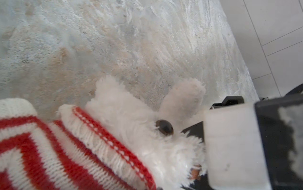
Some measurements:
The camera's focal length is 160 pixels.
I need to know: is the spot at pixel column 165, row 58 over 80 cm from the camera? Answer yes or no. No
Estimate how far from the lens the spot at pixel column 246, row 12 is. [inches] 22.7 in
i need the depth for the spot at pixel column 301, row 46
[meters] 0.504 m
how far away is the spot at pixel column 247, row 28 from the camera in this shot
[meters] 0.587 m
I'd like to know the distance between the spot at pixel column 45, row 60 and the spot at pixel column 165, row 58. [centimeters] 21.3 cm
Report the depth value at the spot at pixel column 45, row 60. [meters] 0.211 m
